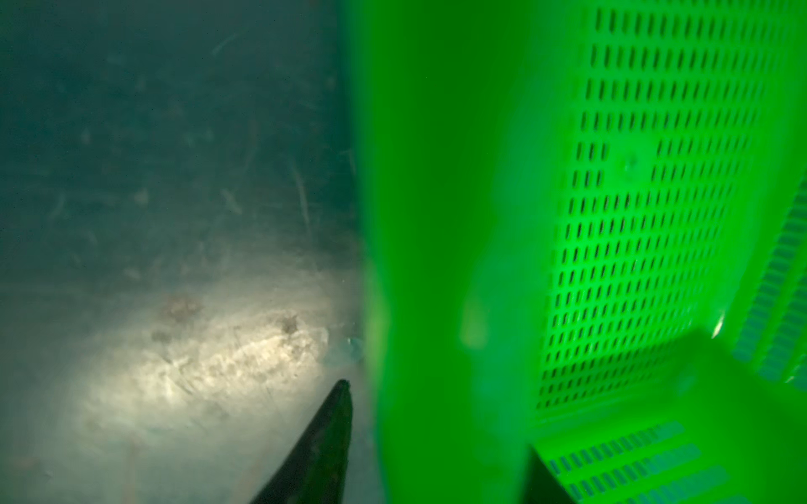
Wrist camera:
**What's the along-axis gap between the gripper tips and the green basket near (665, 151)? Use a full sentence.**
For the fingertips to be even with the green basket near (665, 151), the arm must advance 8.2 centimeters.

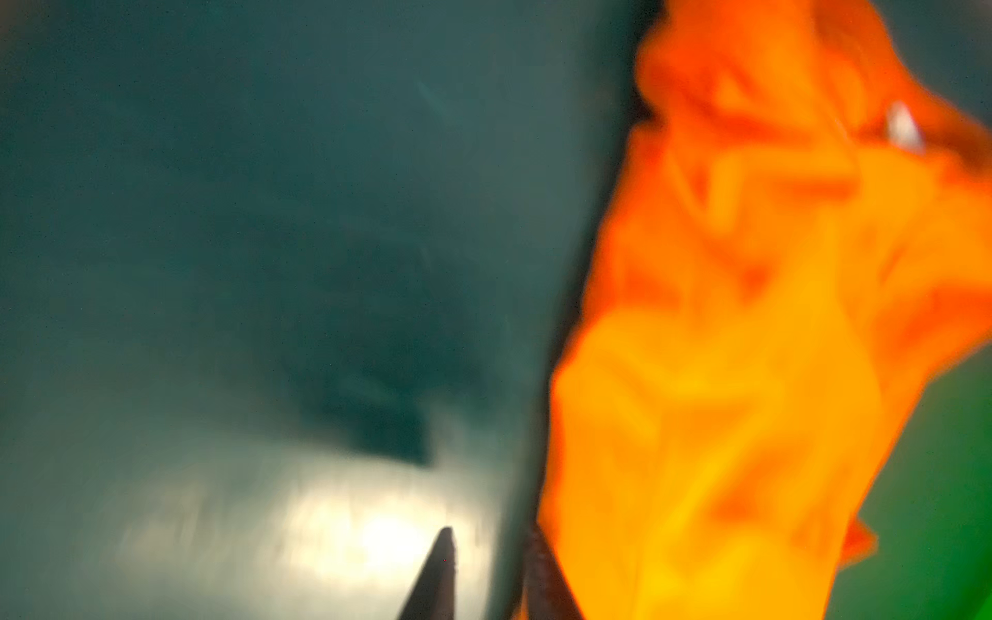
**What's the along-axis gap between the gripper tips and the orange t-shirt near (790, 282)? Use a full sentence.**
For the fingertips to be even with the orange t-shirt near (790, 282), the arm must advance 4.6 centimeters.

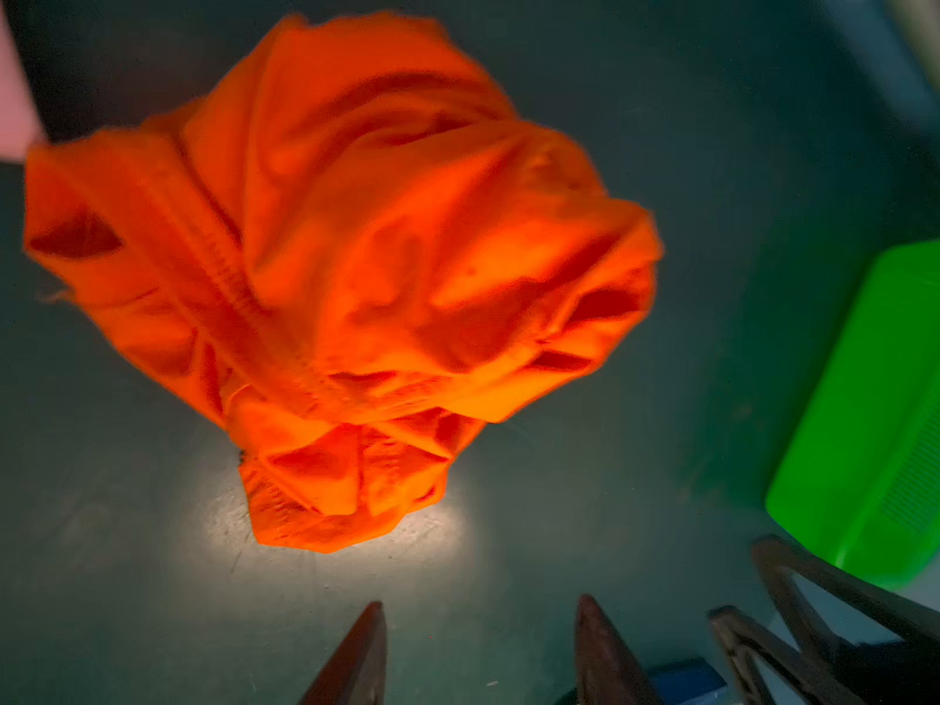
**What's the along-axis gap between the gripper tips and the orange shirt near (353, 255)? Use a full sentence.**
For the fingertips to be even with the orange shirt near (353, 255), the arm must advance 9.5 centimeters.

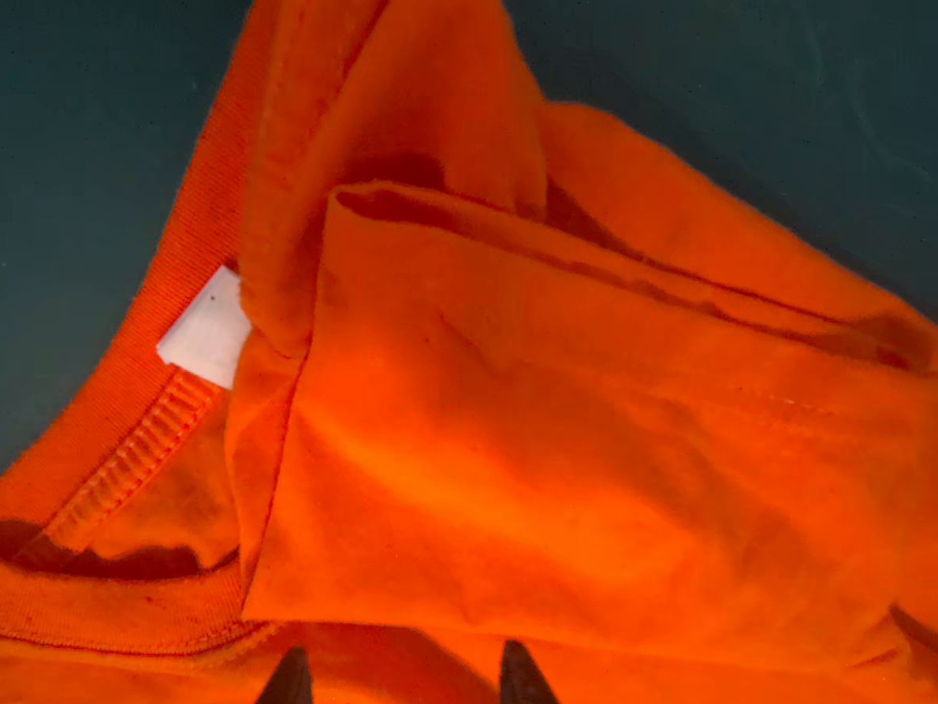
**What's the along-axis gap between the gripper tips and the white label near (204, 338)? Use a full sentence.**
For the fingertips to be even with the white label near (204, 338), the arm must advance 5.1 centimeters.

